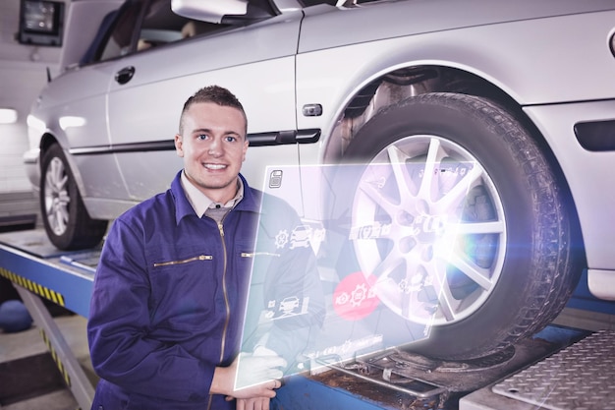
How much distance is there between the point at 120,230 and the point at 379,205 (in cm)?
67

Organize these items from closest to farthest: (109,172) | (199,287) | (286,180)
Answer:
1. (199,287)
2. (286,180)
3. (109,172)

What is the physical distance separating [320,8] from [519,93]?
749 mm

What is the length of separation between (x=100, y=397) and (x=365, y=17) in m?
1.16

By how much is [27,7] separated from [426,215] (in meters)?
5.06

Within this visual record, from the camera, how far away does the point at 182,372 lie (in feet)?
4.05

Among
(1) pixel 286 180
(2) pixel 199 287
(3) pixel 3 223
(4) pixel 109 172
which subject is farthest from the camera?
(3) pixel 3 223

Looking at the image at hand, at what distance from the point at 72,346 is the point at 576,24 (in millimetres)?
3069

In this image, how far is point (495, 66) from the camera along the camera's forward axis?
1.36m

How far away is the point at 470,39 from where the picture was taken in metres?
1.40

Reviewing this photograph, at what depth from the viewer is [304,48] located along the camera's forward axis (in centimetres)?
177

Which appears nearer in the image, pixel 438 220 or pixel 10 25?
pixel 438 220

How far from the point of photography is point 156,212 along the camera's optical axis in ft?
4.38

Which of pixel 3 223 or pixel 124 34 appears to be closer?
pixel 124 34

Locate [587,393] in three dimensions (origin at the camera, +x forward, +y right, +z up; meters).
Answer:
(1.13, 0.51, -0.35)

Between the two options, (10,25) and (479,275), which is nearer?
(479,275)

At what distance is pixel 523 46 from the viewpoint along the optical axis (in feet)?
4.31

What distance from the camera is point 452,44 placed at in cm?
143

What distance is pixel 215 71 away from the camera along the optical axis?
2.03m

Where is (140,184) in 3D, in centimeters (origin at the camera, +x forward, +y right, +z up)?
(242, -65, 8)

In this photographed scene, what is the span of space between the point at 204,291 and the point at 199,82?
0.97 meters

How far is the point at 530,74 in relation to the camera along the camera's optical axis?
1.31m

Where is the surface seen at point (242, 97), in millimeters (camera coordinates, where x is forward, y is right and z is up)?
(1925, -203, 333)
